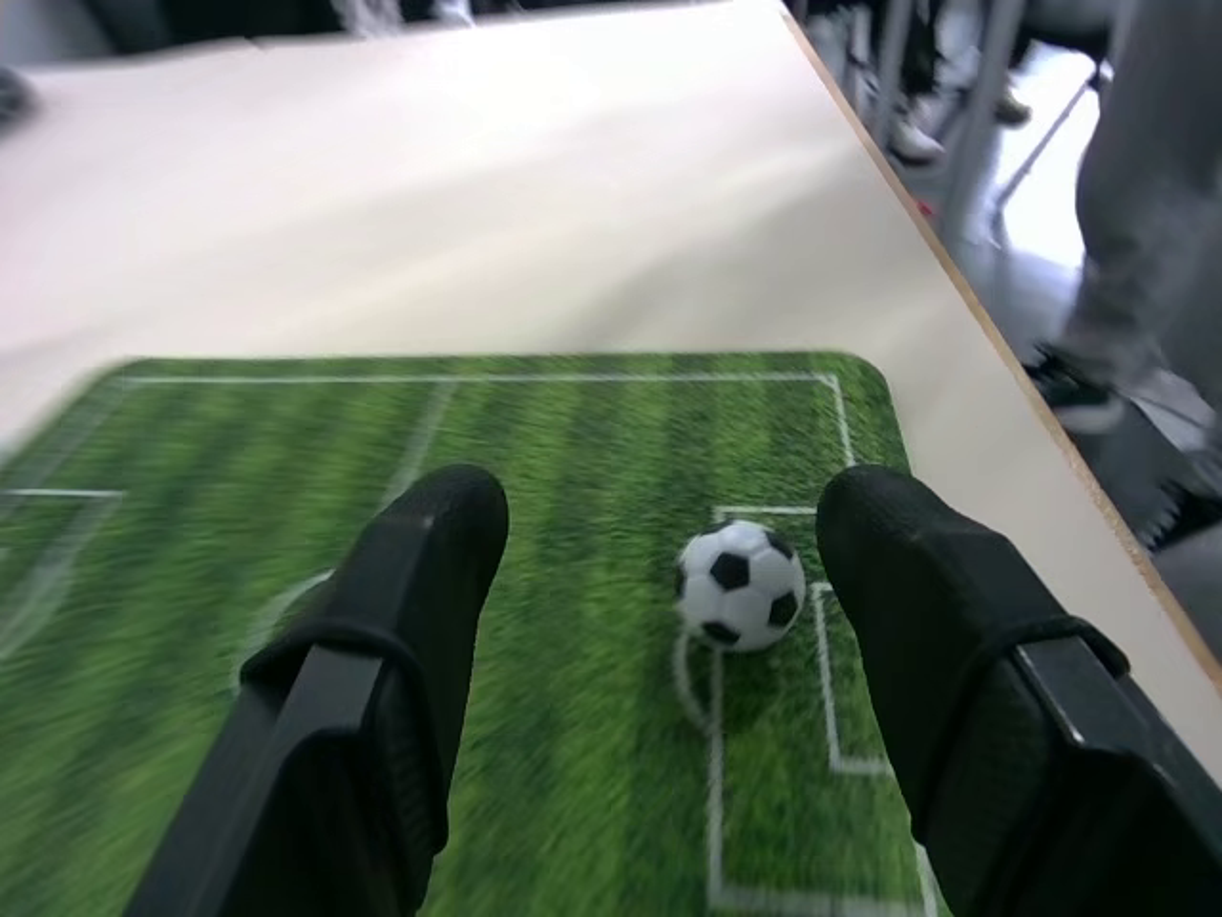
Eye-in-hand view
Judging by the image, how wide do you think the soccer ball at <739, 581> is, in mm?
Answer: 24 mm.
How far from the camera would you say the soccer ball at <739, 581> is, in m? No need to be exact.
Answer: 0.14 m.
